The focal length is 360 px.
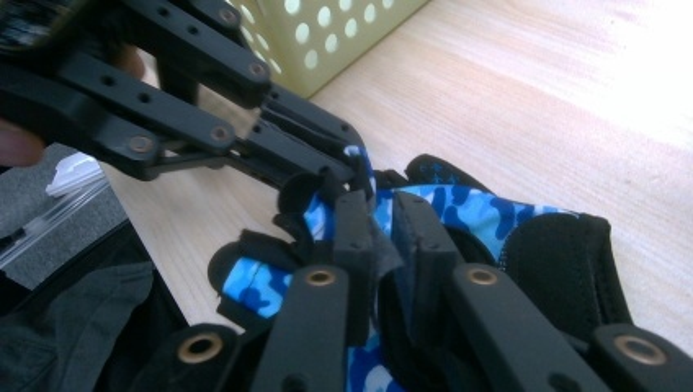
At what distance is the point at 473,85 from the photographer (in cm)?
18.4

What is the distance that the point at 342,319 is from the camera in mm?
55

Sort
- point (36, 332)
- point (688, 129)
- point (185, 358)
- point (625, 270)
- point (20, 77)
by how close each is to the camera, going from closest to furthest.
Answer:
point (185, 358) < point (20, 77) < point (625, 270) < point (688, 129) < point (36, 332)

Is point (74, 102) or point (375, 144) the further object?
point (375, 144)

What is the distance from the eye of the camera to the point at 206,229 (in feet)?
0.569

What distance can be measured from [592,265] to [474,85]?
0.115 metres

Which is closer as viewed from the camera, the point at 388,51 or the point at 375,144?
the point at 375,144

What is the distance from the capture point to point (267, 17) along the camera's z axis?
15.9cm

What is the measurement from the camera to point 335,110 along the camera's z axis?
0.197 meters

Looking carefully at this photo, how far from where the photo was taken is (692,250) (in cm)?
12.2

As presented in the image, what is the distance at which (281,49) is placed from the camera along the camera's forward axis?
0.176m

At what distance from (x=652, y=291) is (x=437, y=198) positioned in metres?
0.078

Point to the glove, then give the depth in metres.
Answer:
(458, 208), 0.121 metres

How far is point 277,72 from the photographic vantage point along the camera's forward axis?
0.659ft

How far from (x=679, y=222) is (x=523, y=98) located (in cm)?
8.0

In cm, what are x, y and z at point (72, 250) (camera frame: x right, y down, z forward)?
(-82.1, 16.5, 106.0)

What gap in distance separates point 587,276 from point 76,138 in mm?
143

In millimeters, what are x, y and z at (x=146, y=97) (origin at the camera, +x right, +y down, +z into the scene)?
(-62, -31, 109)
